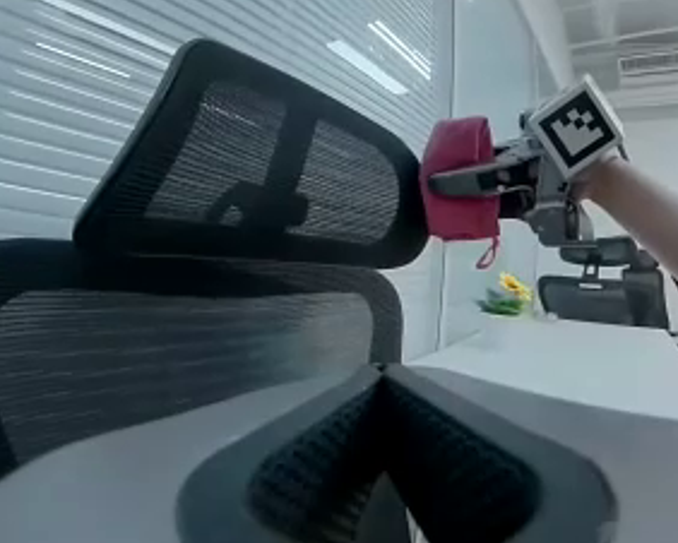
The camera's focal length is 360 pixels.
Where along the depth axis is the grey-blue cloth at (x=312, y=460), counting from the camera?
No grey-blue cloth in this image.
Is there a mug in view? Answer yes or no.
No.
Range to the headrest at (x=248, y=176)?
Around 29.1 cm.
